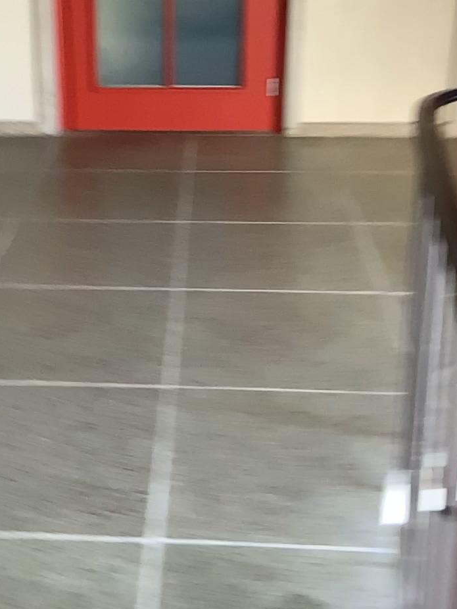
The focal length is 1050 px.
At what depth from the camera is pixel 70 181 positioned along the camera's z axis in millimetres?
4616

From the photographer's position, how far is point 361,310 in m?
3.40

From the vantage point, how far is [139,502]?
8.00ft

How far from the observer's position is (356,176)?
4.69m

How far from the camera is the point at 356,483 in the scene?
2.54m

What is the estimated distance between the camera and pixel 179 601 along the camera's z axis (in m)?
2.14

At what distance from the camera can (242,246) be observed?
391cm

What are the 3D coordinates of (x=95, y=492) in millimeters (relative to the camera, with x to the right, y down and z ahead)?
(-310, 435, 2468)

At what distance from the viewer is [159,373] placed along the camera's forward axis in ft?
9.86

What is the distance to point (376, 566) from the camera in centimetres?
226
